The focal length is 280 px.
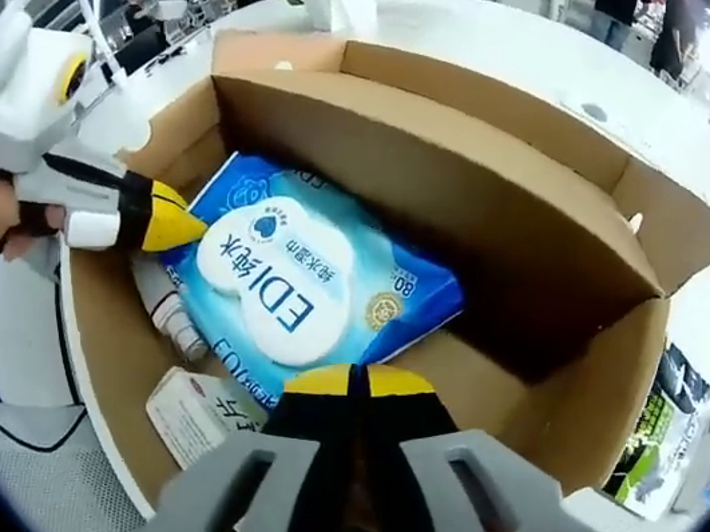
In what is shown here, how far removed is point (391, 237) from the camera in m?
0.14

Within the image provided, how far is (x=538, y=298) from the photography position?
9.6 centimetres

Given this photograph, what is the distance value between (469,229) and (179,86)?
2.065ft

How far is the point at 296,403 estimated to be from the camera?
80mm

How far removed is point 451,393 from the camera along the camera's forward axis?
12.7 cm

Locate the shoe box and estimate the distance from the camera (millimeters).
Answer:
(572, 407), 68 millimeters

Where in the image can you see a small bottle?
(171, 313)

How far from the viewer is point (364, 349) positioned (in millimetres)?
126

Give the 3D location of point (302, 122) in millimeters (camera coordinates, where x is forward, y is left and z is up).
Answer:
(130, 27, 74)

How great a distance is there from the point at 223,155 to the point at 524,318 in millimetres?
246

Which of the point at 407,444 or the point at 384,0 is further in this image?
the point at 384,0

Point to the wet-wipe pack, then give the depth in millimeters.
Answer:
[305, 280], 143 millimeters

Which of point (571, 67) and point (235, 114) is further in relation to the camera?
point (571, 67)

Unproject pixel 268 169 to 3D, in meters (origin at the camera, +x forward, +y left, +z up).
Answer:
(0.175, 0.059, 0.064)

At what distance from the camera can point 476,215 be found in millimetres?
95

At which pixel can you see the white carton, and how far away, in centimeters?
(198, 413), 8.1 centimeters

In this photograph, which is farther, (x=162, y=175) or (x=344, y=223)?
(x=162, y=175)

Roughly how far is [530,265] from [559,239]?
1.8 cm

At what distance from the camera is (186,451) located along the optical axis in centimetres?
7.4

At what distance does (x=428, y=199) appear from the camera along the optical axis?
109mm

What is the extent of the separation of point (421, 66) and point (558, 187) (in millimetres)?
188
